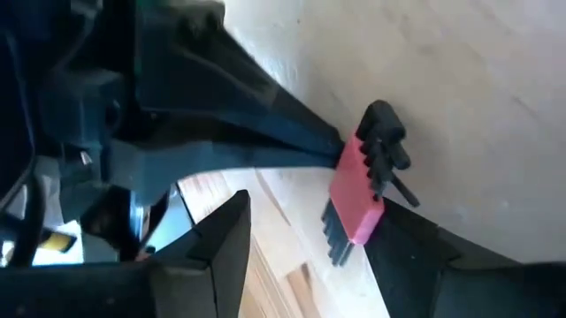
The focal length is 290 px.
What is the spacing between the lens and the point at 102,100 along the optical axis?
8.5 centimetres

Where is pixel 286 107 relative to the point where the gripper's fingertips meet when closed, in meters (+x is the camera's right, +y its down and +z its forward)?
(-0.009, -0.037, -0.008)

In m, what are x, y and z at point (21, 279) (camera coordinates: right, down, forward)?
(-0.031, 0.015, 0.034)

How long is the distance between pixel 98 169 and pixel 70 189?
0.089 feet

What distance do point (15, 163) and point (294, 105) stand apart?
9.2 centimetres

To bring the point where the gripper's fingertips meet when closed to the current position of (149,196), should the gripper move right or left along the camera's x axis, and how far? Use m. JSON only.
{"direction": "left", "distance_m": 0.061}

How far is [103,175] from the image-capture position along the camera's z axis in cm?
10.0

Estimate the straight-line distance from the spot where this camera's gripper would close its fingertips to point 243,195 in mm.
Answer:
27

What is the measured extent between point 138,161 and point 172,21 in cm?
4.7

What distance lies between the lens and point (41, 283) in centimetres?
3.5

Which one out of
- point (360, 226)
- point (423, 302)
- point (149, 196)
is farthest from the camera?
point (149, 196)

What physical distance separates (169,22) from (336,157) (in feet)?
0.23

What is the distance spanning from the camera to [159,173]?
10.5cm

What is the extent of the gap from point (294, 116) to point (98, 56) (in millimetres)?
62

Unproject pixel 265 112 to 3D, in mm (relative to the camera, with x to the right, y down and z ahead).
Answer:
(-5, -16, 98)

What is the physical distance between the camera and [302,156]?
0.11 metres

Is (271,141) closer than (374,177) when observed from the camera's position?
No

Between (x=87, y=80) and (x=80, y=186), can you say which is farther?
(x=80, y=186)

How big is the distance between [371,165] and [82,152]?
95 millimetres

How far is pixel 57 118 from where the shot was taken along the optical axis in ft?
0.28

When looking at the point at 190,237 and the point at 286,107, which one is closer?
the point at 190,237

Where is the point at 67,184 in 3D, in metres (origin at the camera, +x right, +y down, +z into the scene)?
(-0.082, 0.010, 0.108)

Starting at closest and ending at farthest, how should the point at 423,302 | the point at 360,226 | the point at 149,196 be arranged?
1. the point at 423,302
2. the point at 360,226
3. the point at 149,196

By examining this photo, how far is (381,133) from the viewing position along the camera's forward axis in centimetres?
8.5

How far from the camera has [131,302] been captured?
0.04 meters

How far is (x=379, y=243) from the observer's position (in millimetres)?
87
